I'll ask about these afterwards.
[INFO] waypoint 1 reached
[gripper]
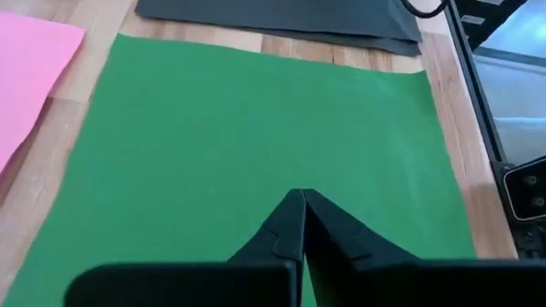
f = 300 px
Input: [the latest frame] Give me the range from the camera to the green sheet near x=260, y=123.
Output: Around 0.259 metres
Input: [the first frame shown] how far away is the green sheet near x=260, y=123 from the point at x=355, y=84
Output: Around 0.110 metres
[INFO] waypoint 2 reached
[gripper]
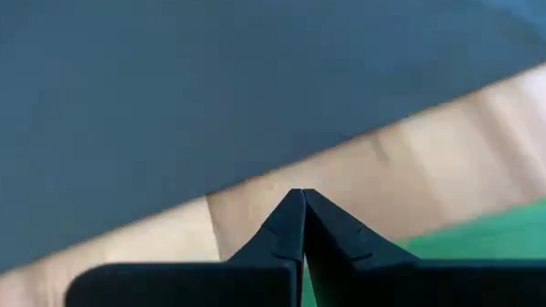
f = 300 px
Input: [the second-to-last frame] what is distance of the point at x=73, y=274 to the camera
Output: Around 0.189 metres
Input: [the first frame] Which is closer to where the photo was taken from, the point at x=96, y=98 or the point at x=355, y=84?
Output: The point at x=96, y=98
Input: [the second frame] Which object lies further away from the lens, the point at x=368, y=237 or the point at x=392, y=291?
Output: The point at x=368, y=237
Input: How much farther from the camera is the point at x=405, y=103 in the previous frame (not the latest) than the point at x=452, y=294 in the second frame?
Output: 0.259 metres
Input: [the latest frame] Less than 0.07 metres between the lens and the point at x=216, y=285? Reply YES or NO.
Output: YES
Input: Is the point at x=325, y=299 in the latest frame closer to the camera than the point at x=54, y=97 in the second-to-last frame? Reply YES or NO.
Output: YES
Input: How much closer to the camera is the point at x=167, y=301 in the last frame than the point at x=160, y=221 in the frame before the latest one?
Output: 0.174 metres
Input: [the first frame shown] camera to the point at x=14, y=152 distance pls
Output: Around 0.216 metres
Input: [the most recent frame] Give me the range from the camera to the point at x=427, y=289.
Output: Around 0.036 metres
